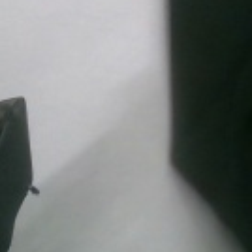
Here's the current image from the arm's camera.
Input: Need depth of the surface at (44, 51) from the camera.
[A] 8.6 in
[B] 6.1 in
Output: [B] 6.1 in
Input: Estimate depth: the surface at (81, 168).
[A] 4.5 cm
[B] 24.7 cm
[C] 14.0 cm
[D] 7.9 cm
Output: [C] 14.0 cm
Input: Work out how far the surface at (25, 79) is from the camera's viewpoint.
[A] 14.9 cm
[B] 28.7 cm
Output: [A] 14.9 cm
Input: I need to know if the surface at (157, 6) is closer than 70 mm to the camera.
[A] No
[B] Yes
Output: [A] No
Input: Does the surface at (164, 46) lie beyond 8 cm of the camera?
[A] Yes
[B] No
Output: [A] Yes
